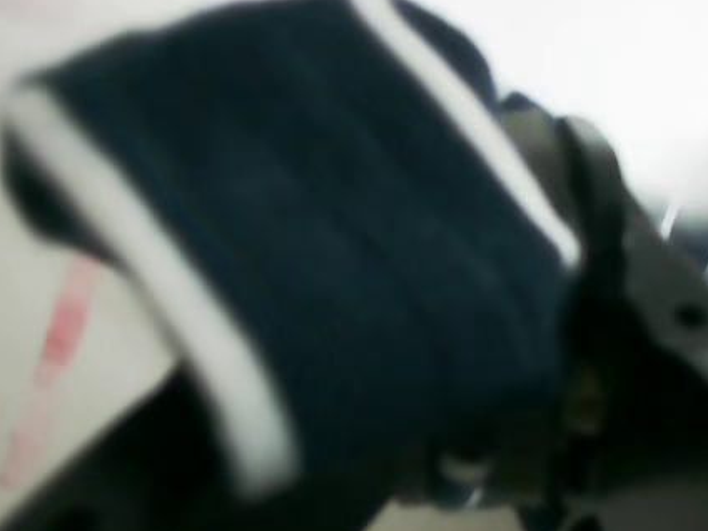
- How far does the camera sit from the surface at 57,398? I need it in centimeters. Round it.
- 29 cm
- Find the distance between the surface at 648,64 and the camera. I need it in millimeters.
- 393 mm
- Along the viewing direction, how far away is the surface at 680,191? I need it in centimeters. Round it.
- 36 cm
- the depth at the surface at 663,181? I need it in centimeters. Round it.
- 37 cm
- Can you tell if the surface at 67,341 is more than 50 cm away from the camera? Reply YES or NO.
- NO
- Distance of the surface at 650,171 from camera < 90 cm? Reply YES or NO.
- YES
